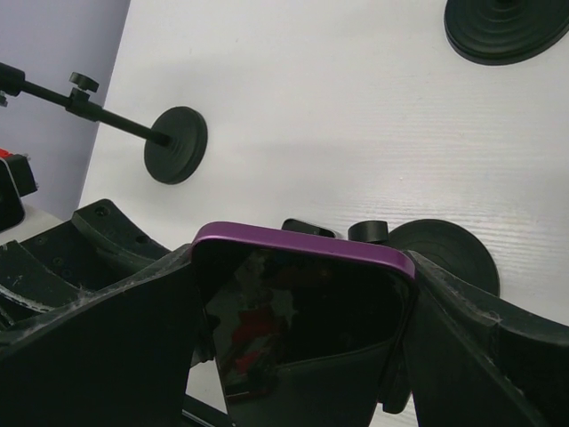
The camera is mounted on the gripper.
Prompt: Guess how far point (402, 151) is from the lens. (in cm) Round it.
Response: 37 centimetres

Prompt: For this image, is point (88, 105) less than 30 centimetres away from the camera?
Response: no

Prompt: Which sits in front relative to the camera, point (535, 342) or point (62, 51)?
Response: point (535, 342)

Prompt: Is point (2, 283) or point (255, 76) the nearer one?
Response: point (2, 283)

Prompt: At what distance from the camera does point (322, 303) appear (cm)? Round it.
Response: 12 centimetres

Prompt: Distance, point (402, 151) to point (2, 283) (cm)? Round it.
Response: 32 centimetres

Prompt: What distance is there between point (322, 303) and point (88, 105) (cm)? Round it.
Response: 43 centimetres

